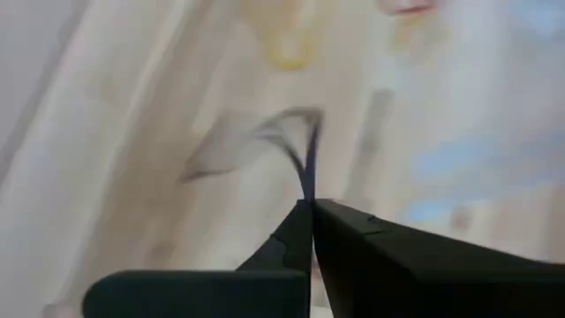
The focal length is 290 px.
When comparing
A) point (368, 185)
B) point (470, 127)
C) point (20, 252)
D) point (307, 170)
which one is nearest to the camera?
point (20, 252)

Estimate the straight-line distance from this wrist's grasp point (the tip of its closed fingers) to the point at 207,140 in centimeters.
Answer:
11.8

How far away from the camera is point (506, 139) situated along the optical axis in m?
0.316

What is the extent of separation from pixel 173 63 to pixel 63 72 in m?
0.065

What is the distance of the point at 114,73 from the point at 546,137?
45.5 centimetres

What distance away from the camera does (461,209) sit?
0.941 feet

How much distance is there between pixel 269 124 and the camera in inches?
8.70

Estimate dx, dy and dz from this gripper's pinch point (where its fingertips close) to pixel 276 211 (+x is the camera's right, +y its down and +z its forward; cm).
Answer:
(-1.5, 2.1, 10.9)

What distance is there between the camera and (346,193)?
0.242 m

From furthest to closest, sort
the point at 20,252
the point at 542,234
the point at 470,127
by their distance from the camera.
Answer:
the point at 542,234 > the point at 470,127 > the point at 20,252

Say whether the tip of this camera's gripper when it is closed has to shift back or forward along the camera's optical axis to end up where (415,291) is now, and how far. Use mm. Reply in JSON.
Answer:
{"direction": "back", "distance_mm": 76}

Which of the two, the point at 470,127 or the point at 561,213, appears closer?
the point at 470,127

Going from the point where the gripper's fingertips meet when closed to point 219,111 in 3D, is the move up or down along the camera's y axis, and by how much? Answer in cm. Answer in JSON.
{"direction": "up", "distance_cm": 5.4}

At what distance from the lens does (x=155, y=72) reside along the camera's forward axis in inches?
7.62

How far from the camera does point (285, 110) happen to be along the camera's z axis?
22.6 centimetres

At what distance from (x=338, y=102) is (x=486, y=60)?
19.7 cm

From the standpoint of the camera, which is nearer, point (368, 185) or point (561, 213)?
point (368, 185)

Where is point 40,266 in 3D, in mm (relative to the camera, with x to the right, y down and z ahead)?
(-141, 62, 164)

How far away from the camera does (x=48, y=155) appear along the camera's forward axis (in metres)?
0.168

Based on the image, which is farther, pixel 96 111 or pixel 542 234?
pixel 542 234

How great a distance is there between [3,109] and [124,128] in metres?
0.063

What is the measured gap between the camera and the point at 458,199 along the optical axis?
0.941ft

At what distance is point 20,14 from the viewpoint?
0.169m

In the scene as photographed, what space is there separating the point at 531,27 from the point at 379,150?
0.880 ft

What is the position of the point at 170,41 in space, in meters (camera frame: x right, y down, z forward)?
(-0.078, -0.082, 0.198)

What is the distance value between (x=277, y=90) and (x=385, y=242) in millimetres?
182

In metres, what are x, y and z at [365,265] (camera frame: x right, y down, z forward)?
(0.017, 0.022, 0.060)
